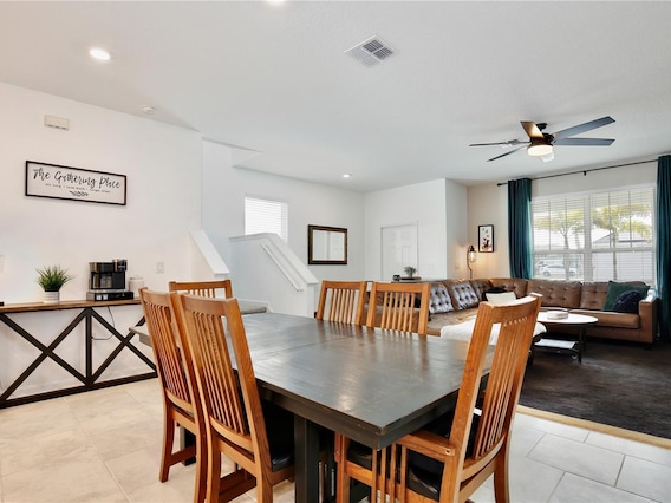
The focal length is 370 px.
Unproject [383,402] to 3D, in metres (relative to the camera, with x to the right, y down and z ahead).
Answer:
(0.13, 0.42, 1.03)

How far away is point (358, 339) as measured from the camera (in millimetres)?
1877

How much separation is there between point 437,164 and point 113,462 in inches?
210

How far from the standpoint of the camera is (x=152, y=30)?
2.51 meters

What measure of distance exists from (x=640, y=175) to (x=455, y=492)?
655 cm

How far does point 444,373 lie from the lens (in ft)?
4.26

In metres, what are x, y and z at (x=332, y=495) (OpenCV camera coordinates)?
(-0.01, 1.13, 1.73)

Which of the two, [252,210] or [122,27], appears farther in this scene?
[252,210]

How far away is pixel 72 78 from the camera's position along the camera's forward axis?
125 inches

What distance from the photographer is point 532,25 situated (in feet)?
7.91

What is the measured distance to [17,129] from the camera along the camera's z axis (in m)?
3.33

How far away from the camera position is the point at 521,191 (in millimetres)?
6673

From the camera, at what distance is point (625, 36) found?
2.50 m

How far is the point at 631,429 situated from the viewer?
95.8 inches

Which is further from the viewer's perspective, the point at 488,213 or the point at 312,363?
the point at 488,213

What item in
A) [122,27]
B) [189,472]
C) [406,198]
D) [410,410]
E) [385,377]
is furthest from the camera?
[406,198]

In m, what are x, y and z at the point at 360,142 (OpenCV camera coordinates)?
(0.33, -1.39, 4.76)

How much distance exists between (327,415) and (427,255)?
6276 millimetres

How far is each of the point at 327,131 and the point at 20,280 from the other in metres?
3.31

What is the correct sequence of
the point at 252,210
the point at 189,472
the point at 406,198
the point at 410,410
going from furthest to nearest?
1. the point at 406,198
2. the point at 252,210
3. the point at 189,472
4. the point at 410,410

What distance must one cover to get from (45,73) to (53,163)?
0.78m

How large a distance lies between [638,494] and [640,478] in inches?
6.7
